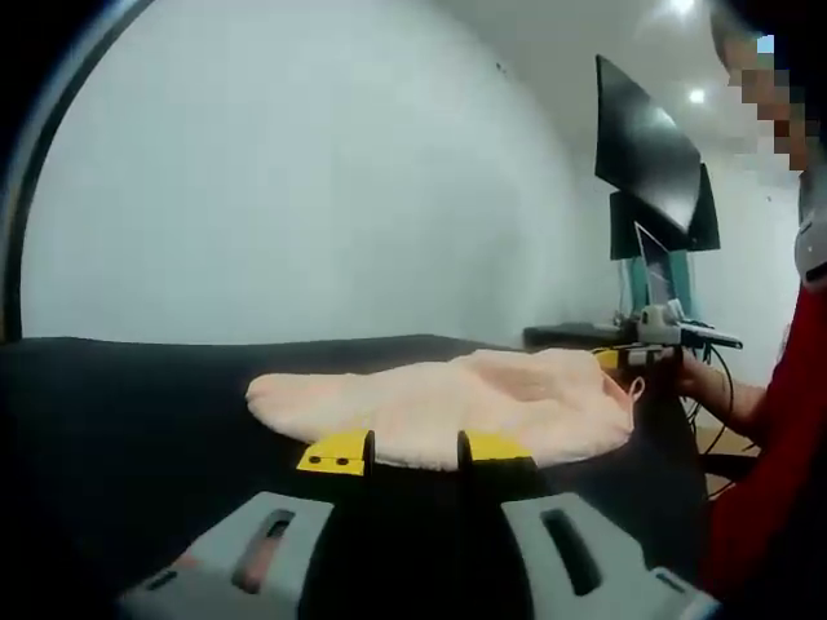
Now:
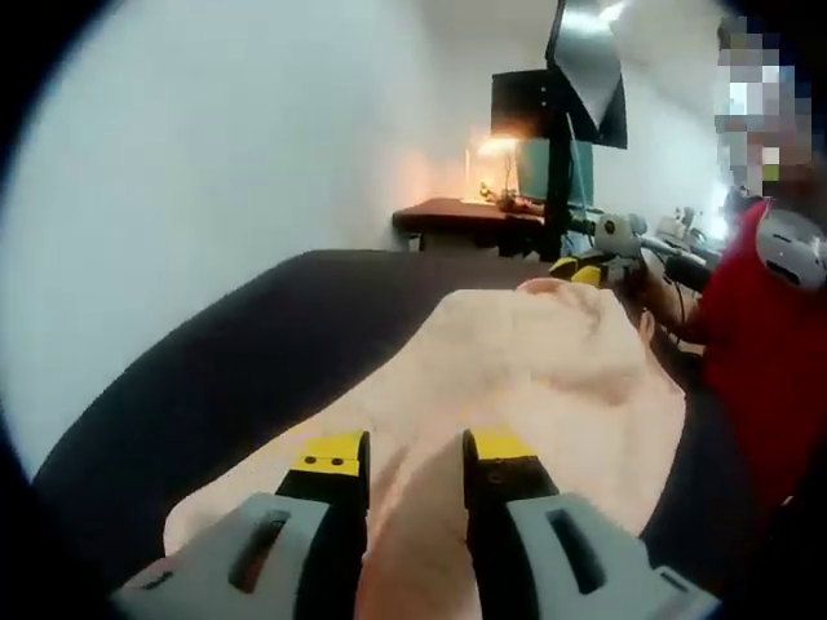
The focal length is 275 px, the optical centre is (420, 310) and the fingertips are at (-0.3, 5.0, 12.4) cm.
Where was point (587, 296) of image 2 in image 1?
[569, 353]
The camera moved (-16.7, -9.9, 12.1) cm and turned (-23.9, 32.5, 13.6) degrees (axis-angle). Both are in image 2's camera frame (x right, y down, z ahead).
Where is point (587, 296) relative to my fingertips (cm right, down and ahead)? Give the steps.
Same point in image 1: (569, 353)
Lens distortion: large, but it mostly cancels out here
With the camera's turn undone = (569, 353) rotated by (23.9, -32.5, -13.6) degrees = (394, 220)
Disparity in x = 394 - 587 = -193 px
Pixels from centre = 394 - 420 = -26 px
Depth = (focal length · move right - pixels from centre · move ahead) / disparity = (275 · (-16.7) - (-26) · 12.1) / (-193) = (-4592.5 - (-314.6)) / (-193) = -4277.9 / (-193) = 22.2 cm
Right of the camera ≈ 15.5 cm
Down from the camera ≈ -1.3 cm
Offset = (right, down, depth) - fingertips = (15.5, -1.3, 22.2) - (-0.3, 5.0, 12.4) = (15.8, -6.3, 9.8) cm
Between the fingers? no
